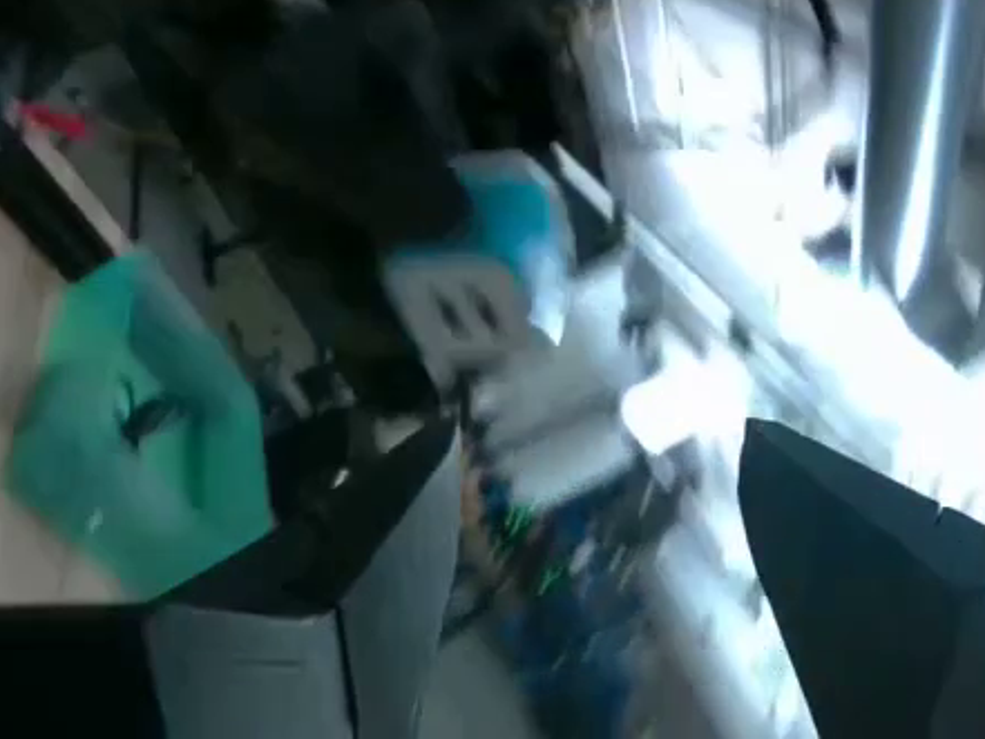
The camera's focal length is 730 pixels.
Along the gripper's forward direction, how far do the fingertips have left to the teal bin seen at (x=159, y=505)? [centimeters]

Looks like 26.9 centimeters.

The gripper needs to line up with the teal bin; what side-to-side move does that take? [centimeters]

Roughly 23.9 centimeters left for the teal bin.

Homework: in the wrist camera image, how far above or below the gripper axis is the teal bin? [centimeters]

About 19.2 centimeters down.

